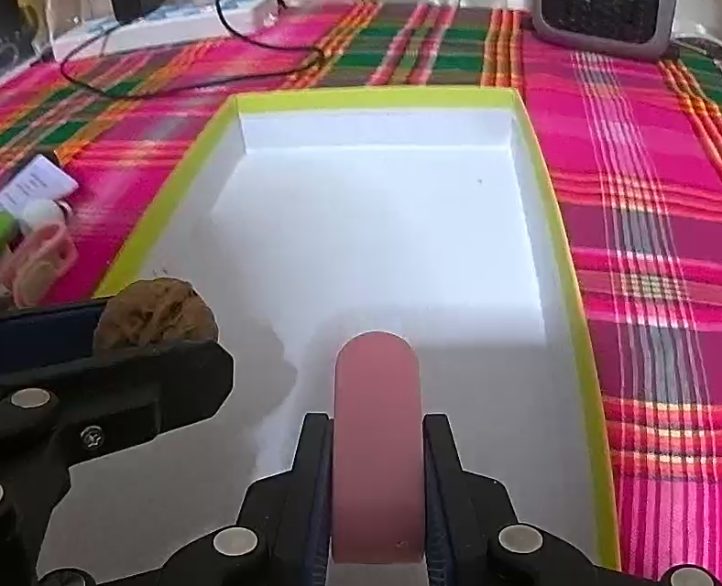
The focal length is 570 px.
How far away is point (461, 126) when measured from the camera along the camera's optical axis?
277mm

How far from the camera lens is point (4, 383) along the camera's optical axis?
8.4 cm

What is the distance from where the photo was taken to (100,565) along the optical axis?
5.38 inches

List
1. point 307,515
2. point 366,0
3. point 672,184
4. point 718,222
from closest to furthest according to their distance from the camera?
1. point 307,515
2. point 718,222
3. point 672,184
4. point 366,0

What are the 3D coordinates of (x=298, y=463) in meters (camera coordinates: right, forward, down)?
(-0.011, 0.100, 0.031)

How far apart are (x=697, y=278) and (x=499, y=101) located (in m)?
0.130

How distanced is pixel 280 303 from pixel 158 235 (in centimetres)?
5.6

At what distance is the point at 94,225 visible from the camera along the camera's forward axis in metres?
0.266

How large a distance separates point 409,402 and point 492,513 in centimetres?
3.2

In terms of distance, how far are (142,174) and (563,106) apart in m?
0.256

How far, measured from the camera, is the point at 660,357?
0.175 meters

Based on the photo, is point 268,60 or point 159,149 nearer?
point 159,149

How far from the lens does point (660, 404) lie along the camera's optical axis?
161 mm

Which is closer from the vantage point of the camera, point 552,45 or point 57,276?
point 57,276

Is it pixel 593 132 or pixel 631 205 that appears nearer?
pixel 631 205

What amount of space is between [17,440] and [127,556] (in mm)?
87

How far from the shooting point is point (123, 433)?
0.311 feet

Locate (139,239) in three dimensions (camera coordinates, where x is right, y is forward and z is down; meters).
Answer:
(-0.083, 0.200, -0.020)

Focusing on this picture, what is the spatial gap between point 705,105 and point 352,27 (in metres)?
0.313

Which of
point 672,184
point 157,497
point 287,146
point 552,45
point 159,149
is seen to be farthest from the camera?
point 552,45

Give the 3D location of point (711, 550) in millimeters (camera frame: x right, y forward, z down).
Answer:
(97, 122, 72)

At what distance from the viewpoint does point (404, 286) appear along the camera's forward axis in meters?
0.212

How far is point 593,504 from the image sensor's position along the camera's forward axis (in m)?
0.115
